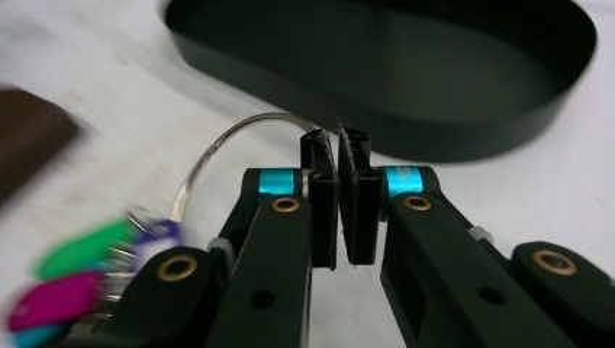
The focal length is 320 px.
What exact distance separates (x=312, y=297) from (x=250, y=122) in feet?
0.367

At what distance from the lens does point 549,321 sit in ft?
0.147

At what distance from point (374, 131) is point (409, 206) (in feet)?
0.283

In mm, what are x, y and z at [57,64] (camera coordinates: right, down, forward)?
(-220, -96, 275)

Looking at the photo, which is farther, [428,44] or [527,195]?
[428,44]

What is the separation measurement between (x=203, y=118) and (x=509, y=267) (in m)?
0.186

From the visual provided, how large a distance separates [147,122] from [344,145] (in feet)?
0.532

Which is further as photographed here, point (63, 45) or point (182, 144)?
point (63, 45)

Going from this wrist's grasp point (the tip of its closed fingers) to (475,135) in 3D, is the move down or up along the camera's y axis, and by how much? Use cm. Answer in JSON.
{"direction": "up", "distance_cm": 2.3}

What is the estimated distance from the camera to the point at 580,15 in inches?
6.66

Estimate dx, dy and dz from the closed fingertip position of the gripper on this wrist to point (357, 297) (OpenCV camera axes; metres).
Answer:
(0.011, 0.043, 0.013)

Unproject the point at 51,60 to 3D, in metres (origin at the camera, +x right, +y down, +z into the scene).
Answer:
(-0.230, -0.102, 0.282)

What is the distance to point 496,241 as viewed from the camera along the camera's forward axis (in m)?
0.132

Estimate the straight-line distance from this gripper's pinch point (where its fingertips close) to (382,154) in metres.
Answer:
0.063

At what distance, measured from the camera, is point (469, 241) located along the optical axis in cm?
6.2

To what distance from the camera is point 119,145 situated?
200 millimetres

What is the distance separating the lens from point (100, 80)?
25.0 centimetres

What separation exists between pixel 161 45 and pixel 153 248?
207 mm

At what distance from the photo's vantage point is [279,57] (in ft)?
0.765

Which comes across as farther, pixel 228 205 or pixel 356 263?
pixel 228 205

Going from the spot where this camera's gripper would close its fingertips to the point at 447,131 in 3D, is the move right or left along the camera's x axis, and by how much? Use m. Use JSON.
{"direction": "right", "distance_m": 0.053}

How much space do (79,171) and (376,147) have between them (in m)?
0.177

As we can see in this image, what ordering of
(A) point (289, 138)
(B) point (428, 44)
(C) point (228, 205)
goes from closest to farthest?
(C) point (228, 205) → (A) point (289, 138) → (B) point (428, 44)

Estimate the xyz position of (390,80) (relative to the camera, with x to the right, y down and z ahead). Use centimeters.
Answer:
(5.3, -5.9, 20.1)

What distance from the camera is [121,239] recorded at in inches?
5.82

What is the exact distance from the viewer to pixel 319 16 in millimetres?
260

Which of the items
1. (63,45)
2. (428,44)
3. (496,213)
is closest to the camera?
(496,213)
